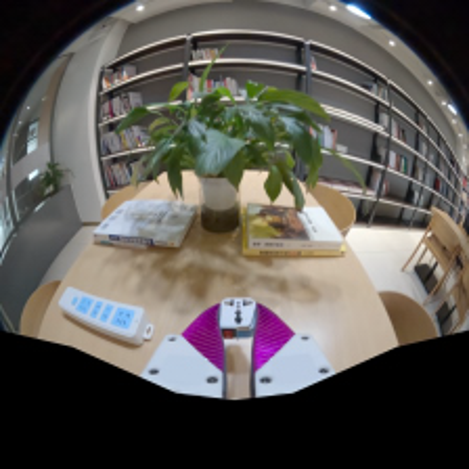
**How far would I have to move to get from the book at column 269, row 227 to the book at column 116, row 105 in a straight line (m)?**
2.094 m

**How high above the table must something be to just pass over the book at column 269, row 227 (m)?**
0.041 m

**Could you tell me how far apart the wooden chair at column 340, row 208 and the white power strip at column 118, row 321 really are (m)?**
0.830 m

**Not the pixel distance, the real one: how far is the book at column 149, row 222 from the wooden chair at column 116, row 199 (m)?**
0.451 m

